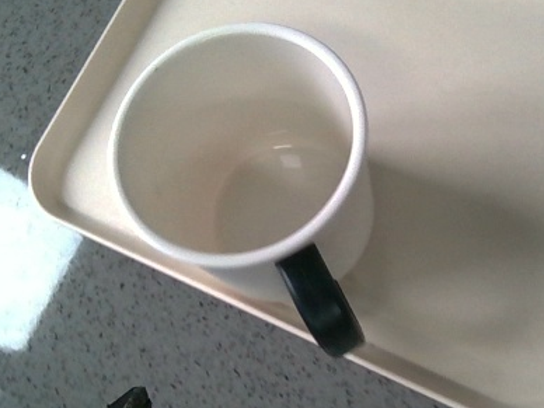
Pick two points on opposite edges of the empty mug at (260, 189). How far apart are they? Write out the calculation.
Actual size ≈ 8.8 cm
Edge pixels: (211, 272), (340, 60)
Apparent size = √((340 − 211)² + (272 − 60)²) = 248 px
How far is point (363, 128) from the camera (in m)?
0.191
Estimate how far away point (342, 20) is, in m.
0.308
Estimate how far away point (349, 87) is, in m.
0.196
